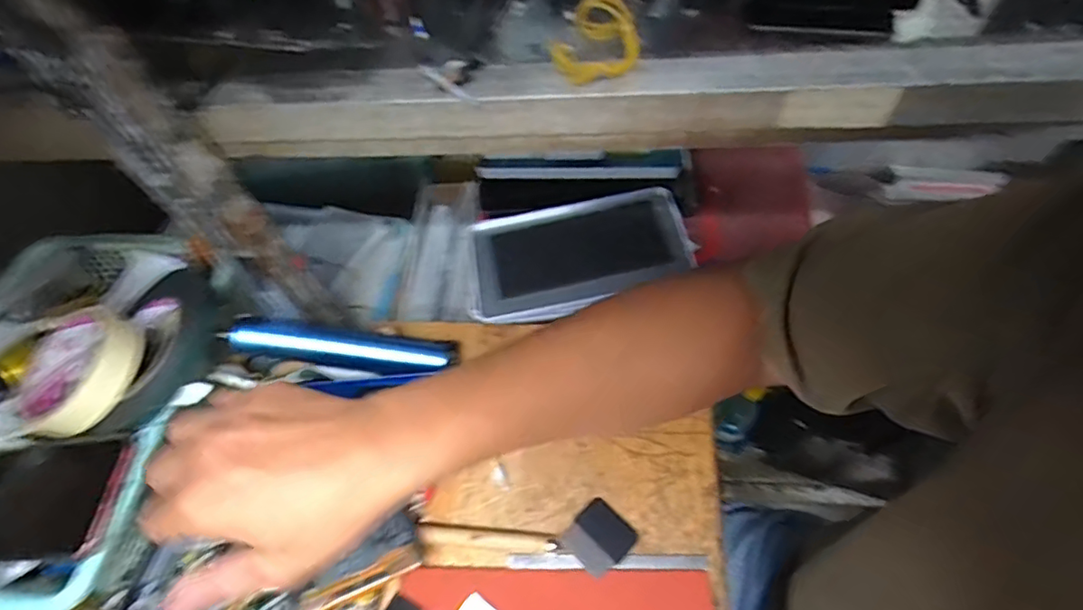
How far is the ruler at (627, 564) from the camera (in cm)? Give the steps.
Endpoints: (505, 561), (708, 561)
Real span ≈ 13.4 cm
Span in the image = 708 - 505 = 203 px
Focal length ≈ 580 px
Depth = focal length × real span / span in the image = 580 × 13.4 / 203 = 38.3 cm
